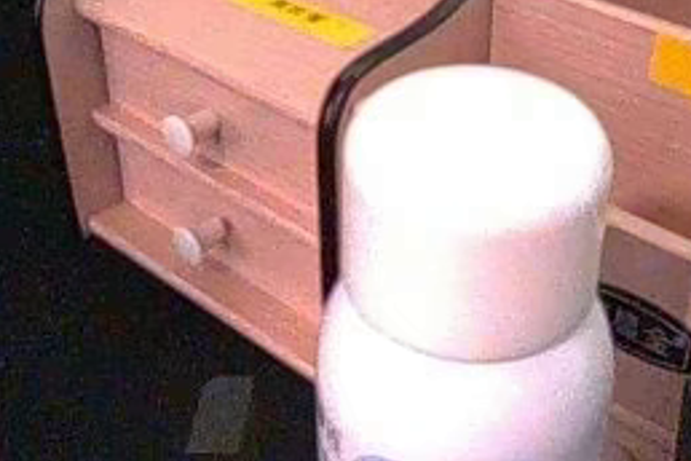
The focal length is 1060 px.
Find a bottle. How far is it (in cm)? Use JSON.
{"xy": [464, 339], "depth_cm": 13.3}
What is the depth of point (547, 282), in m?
0.131
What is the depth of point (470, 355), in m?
0.134
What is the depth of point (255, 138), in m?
0.287
